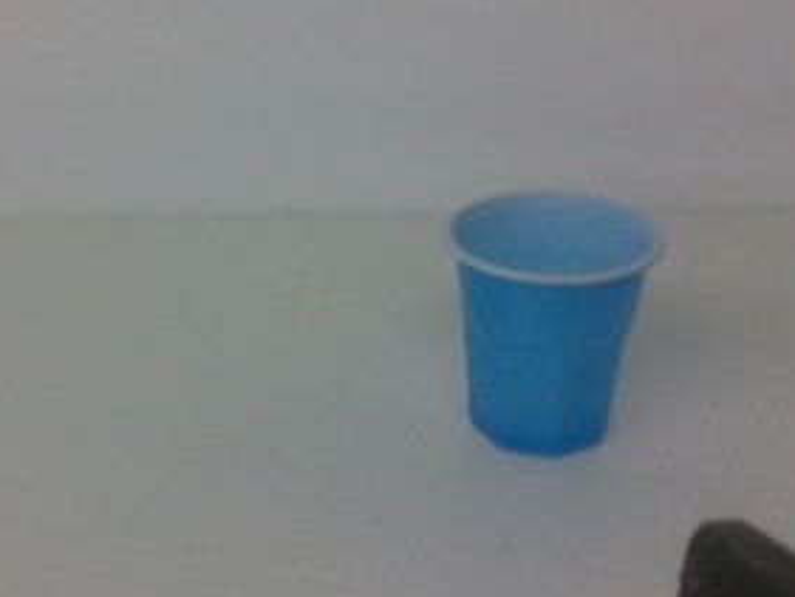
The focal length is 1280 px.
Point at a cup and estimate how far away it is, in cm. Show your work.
Location: (558, 253)
Opposite edges: (557, 193), (557, 454)
Apparent span = 454 - 193 = 261 px
Real span: about 9.3 cm
Depth = focal length * real span / apparent span = 1280 * 9.3 / 261 = 45.6 cm
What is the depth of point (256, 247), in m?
0.608
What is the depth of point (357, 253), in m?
0.596
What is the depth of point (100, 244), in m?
0.618
